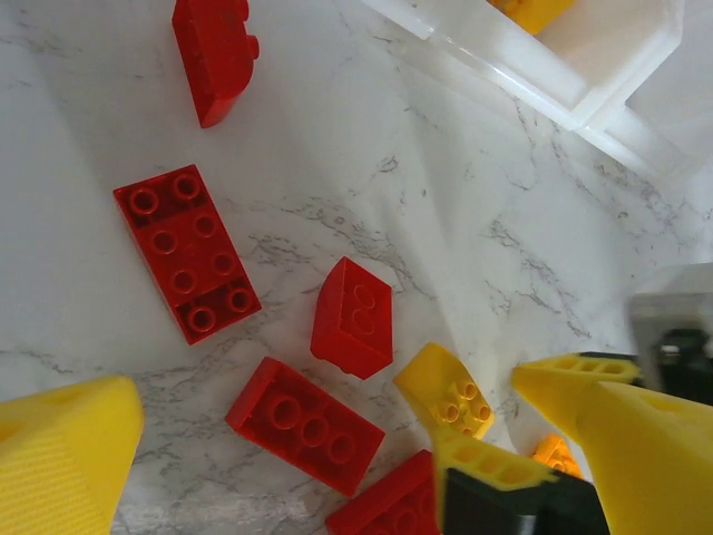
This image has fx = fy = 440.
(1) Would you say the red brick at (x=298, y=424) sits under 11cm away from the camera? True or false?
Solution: false
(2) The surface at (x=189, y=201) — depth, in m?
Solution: ~0.167m
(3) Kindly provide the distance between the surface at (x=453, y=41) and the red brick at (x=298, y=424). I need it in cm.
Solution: ~20.1cm
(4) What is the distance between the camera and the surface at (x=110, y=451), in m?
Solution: ~0.086m
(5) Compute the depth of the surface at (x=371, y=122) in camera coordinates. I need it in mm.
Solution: ~234mm
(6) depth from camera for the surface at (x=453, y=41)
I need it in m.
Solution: ~0.223m
